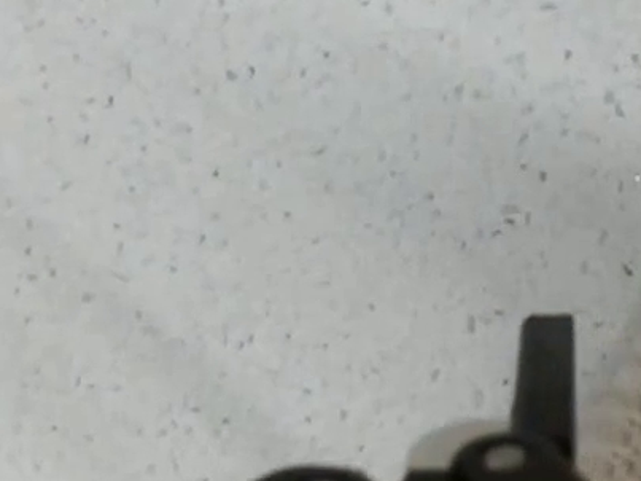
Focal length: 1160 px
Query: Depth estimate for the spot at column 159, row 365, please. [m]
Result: 0.343 m
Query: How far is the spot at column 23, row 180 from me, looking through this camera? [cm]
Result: 37.3 cm
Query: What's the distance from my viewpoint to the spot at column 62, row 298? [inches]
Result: 14.4 in
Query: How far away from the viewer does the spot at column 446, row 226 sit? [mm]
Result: 282 mm
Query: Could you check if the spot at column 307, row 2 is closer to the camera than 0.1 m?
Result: no
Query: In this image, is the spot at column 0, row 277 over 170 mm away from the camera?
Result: yes
